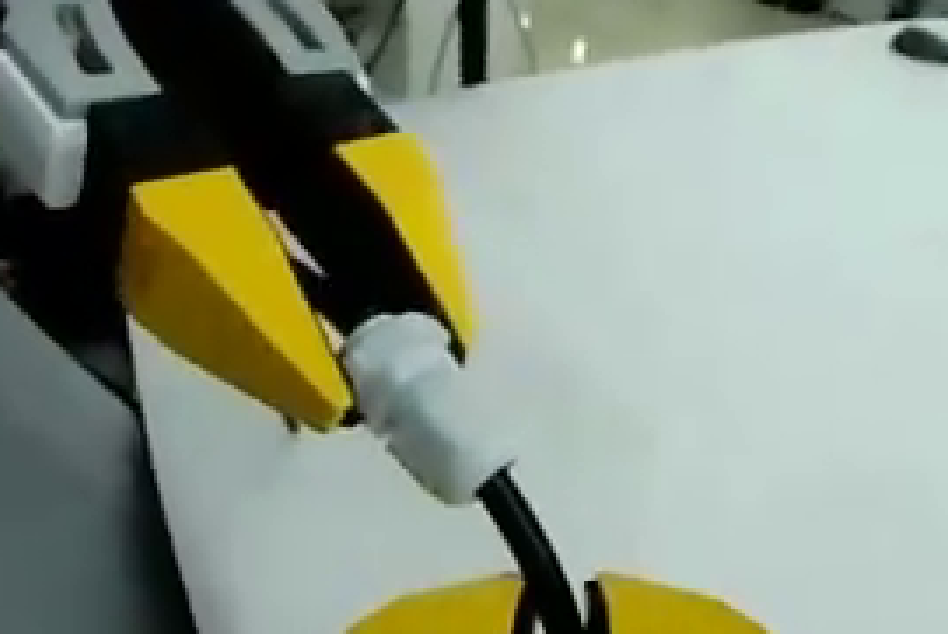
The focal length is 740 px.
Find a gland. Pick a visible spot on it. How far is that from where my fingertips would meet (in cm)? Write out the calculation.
Where the fingertips would meet: pixel (556, 559), depth ≈ 12.5 cm
Gland: pixel (414, 401), depth ≈ 10.8 cm
Ahead = object depth - fingertip depth = 10.8 - 12.5 = -1.7 cm
Right of the fingertips ≈ -2.2 cm
Down from the fingertips ≈ -3.5 cm
Distance = √(ahead² + right² + down²) = √((-1.7)² + (-2.2)² + (-3.5)²) = 4.5 cm
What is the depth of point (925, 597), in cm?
27.2
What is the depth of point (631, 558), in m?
0.30
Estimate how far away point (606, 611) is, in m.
0.09
